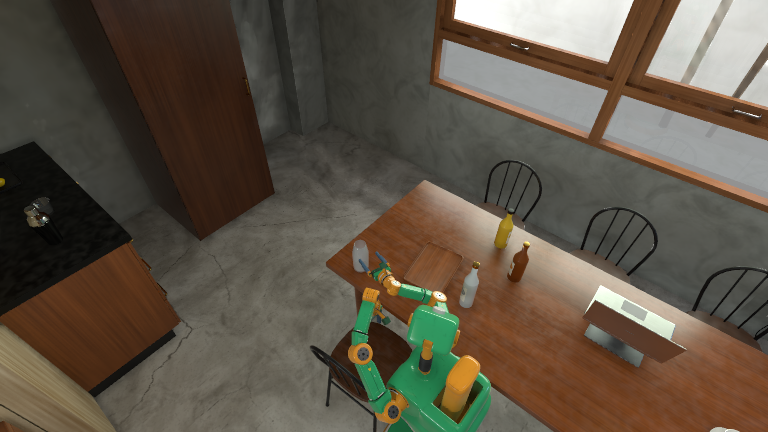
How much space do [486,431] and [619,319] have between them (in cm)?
107.9

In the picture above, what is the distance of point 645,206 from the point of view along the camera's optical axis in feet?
8.85

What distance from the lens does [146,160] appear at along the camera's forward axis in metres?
2.94

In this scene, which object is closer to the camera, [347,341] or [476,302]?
[476,302]

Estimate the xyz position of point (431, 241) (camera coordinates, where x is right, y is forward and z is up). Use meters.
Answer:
(0.264, 2.264, -0.142)

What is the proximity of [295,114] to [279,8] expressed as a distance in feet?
3.32

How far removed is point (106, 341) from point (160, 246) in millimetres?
1060

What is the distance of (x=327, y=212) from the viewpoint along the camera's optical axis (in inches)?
136.28

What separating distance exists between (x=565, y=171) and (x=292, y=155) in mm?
2485

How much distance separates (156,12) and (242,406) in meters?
2.24

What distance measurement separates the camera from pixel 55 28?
96.74 inches

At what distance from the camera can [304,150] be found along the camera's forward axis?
4.09 meters

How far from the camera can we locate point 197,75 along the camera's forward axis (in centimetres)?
255.2

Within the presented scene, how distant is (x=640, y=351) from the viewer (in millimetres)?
1691

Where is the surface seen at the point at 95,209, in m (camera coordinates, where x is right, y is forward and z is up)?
(-1.541, 2.174, 0.035)

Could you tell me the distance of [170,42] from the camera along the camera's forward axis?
2.34 m

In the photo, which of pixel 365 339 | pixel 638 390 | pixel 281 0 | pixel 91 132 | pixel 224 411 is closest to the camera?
pixel 365 339

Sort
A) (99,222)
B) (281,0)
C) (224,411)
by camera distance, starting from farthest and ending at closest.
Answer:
(281,0), (224,411), (99,222)

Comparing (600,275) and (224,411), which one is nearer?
(600,275)

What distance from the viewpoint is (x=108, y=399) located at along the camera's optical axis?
2349 millimetres

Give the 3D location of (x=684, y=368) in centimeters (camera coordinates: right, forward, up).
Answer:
(129.9, 175.9, -65.9)

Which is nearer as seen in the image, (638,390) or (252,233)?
(638,390)

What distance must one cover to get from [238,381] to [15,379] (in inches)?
44.81
